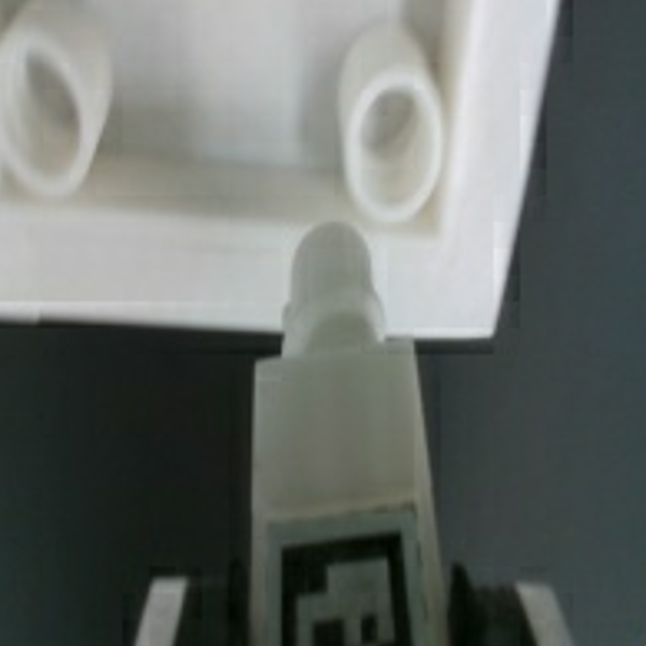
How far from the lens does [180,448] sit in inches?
9.95

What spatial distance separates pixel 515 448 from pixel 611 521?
6.9cm

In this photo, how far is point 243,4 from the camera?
17.9 centimetres

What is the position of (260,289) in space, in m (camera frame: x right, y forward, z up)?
(-0.023, 0.189, 0.007)

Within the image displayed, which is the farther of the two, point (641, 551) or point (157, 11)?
point (641, 551)

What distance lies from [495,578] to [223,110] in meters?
0.216

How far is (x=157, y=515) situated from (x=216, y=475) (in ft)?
0.114

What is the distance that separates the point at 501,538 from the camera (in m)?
0.291

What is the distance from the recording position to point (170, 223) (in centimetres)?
17.8

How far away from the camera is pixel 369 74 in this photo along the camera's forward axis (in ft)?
0.543

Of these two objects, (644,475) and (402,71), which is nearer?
(402,71)

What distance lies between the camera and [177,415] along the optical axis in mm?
245

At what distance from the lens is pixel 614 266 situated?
0.231 meters

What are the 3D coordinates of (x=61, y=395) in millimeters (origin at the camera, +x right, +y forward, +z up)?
(-118, 235, -19)

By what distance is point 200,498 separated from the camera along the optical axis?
0.265m

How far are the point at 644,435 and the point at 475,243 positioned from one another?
0.471ft

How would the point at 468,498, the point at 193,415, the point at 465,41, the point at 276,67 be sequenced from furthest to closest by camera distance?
the point at 468,498 → the point at 193,415 → the point at 276,67 → the point at 465,41

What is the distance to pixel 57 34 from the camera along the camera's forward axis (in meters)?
0.163

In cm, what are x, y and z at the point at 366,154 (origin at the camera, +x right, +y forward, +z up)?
(1.5, 18.3, 3.3)

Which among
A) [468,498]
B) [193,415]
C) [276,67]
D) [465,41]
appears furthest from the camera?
[468,498]

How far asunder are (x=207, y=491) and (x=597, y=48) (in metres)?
0.204

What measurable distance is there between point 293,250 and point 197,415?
0.089 meters
